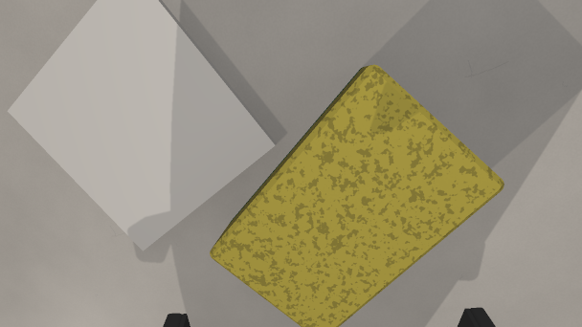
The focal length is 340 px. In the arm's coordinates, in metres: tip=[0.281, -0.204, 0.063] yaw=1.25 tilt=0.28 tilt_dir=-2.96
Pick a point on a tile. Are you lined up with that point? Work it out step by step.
Tile: at (140, 113)
Spot straight below the gripper: (327, 252)
Error right in the image ≈ -0.085 m
Error up in the image ≈ 0.051 m
Image right, in the arm's axes = (cos(yaw), sin(yaw)) = (cos(1.25), sin(1.25)) = (0.315, 0.949)
Image up, in the arm's axes = (-sin(yaw), cos(yaw)) = (-0.949, 0.315)
Move = error right · image right + error up · image up = -0.085 · (0.315, 0.949) + 0.051 · (-0.949, 0.315) = (-0.075, -0.065) m
New position = tip + move = (0.281, -0.204) + (-0.075, -0.065) = (0.206, -0.269) m
Distance to move = √((-0.075)² + (-0.065)²) = 0.099 m
Lined up (within 0.02 m)? 0.099 ≥ 0.02, so no
